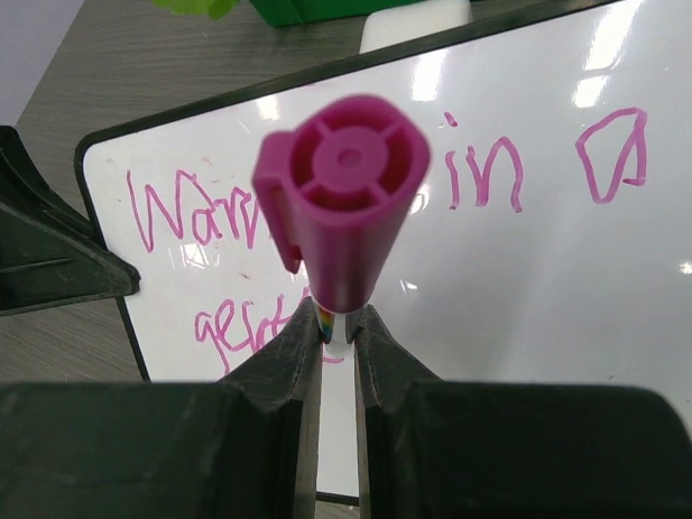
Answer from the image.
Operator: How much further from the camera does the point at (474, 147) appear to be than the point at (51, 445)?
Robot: 12.6 cm
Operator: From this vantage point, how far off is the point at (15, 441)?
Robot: 3.2 cm
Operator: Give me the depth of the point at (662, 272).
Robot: 14.6 cm
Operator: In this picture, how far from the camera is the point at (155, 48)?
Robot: 49.0 cm
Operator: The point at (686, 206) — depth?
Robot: 14.0 cm
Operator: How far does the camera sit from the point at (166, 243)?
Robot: 22.3 cm
